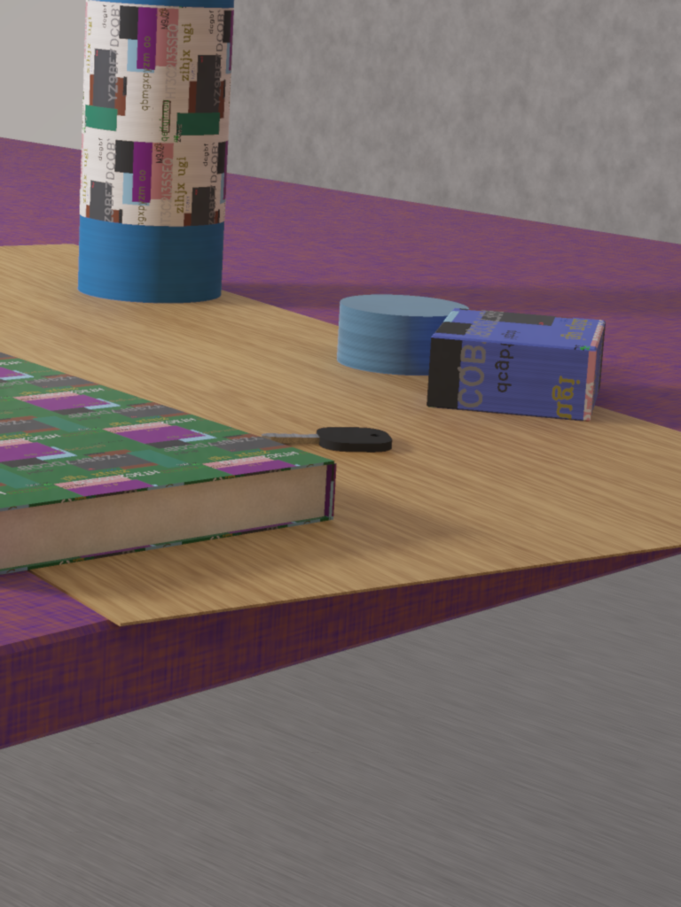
- Judge whether the key at x=340, y=439 lies more than 100 cm away from the camera.
1. Yes 2. No
- 2. No
- What's the z-distance of the cylinder at x=389, y=332 from the camera?
1. 95.8 cm 2. 60.3 cm
- 1. 95.8 cm
- What's the depth of the spot at x=378, y=776 in this frame?
1. 123.2 cm 2. 245.9 cm
- 2. 245.9 cm
- From the camera, how far is the box at x=516, y=364?
1. 88.5 cm 2. 49.8 cm
- 1. 88.5 cm
- Work out whether the spot at x=163, y=430 or the spot at x=102, y=158 is the more distant one.
1. the spot at x=102, y=158 2. the spot at x=163, y=430
- 1. the spot at x=102, y=158
- From the camera, how far is the spot at x=524, y=399?
1. 88.8 cm 2. 219.5 cm 3. 139.6 cm
- 1. 88.8 cm
